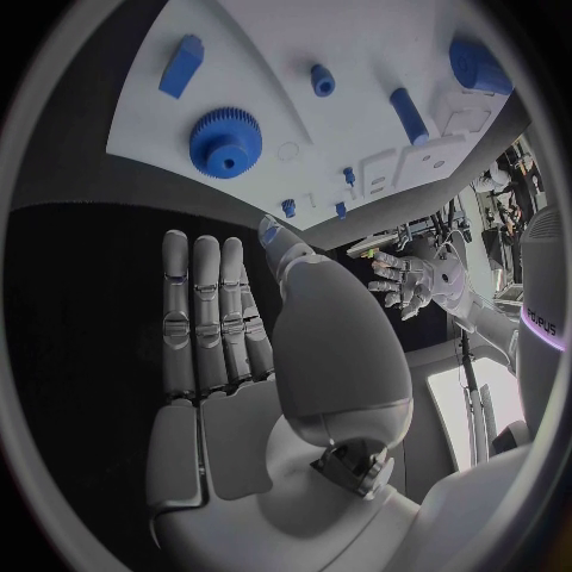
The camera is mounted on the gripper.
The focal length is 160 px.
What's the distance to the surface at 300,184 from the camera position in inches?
Close to 8.2 inches.
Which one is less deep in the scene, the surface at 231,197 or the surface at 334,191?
That's the surface at 231,197.
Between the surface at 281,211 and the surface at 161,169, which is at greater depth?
That would be the surface at 281,211.
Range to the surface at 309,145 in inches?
5.6 inches, roughly.
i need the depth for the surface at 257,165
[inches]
Approximately 6.1 inches.
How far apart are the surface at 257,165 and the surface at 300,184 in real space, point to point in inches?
Approximately 3.0 inches.
